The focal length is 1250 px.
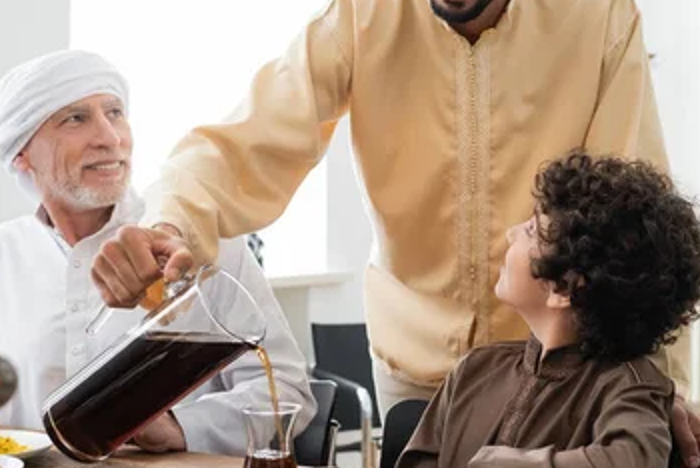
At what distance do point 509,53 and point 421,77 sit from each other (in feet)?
0.54

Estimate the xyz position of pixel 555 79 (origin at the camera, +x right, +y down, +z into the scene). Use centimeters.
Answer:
(37, -28, 223)

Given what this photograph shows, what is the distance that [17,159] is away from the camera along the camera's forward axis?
2.52m

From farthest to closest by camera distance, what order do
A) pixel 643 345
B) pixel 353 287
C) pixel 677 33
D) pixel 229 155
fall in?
pixel 677 33 > pixel 353 287 > pixel 229 155 > pixel 643 345

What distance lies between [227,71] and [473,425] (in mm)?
3086

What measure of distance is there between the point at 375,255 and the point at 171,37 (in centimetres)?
245

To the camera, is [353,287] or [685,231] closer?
[685,231]

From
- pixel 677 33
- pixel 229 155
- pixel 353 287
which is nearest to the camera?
pixel 229 155

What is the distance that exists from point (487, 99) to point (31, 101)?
2.89ft

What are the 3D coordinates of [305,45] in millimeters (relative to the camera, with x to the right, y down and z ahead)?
(-81, -339, 2242)

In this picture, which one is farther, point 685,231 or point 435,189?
point 435,189

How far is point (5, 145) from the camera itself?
8.20ft

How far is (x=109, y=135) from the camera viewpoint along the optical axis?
2.46 m

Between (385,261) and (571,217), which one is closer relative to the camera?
(571,217)

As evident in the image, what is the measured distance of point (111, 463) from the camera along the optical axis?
185cm

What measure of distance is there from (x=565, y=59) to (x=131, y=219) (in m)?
0.89

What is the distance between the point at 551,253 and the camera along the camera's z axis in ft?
6.05

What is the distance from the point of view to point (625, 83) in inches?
86.2

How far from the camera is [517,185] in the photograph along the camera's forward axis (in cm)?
223

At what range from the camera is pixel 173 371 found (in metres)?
1.48

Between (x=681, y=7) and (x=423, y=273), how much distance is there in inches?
203

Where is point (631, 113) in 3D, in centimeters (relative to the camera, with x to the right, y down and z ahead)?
(50, -21, 218)

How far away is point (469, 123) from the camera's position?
223 centimetres
